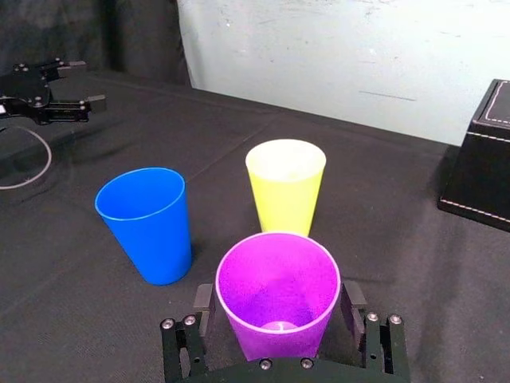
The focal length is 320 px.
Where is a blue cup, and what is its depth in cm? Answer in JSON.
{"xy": [142, 207], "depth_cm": 26.4}
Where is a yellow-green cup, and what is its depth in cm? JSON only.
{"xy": [285, 167], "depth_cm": 28.7}
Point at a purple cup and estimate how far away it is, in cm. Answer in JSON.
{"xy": [279, 283], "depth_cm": 20.7}
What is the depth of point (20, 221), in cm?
33.4
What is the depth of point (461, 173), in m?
0.283
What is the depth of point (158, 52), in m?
0.866
